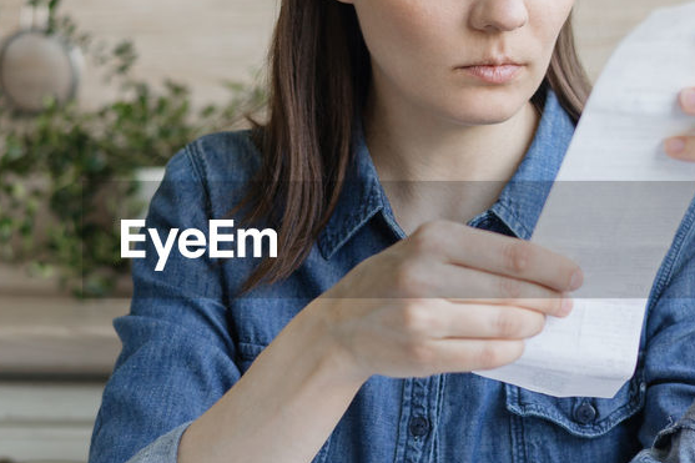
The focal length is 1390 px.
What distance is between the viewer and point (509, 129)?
1.20 m

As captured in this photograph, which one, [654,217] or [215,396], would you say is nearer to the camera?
[654,217]

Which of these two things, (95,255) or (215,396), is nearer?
(215,396)

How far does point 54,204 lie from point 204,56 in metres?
0.34

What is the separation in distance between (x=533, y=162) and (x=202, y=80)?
3.28 ft

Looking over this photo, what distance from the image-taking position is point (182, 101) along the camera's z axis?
2.04 metres

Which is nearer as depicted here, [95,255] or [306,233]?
[306,233]

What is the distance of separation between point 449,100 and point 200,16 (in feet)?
3.64

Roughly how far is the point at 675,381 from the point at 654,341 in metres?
0.04

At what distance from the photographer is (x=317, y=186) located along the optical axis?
1181mm

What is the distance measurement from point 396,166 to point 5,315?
2.40ft

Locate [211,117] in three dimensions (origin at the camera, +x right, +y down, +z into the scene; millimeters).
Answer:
(-197, -164, 2015)

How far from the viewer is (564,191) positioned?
2.49 ft

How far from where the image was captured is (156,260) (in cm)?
116

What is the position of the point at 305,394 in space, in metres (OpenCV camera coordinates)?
(-0.03, 0.10, 0.87)

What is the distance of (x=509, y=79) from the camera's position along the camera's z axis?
103cm

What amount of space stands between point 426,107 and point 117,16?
107 cm

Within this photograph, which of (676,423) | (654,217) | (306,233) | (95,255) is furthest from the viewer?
(95,255)

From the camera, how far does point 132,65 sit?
6.84 feet

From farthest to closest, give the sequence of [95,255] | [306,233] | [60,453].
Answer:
[95,255] > [60,453] > [306,233]

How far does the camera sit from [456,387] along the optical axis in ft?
3.71

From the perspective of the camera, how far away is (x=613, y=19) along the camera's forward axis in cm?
201

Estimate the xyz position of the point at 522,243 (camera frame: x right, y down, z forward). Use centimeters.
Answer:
(10, 1, 77)
